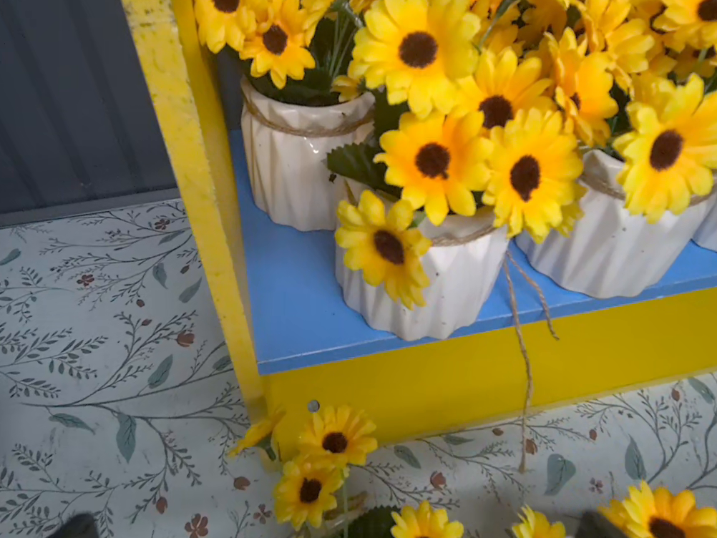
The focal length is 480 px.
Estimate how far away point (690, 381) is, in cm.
39.8
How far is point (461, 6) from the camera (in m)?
0.141
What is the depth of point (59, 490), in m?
0.347
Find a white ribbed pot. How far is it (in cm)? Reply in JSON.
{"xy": [293, 134], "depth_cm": 26.1}
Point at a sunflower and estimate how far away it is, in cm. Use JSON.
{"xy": [379, 238], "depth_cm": 14.5}
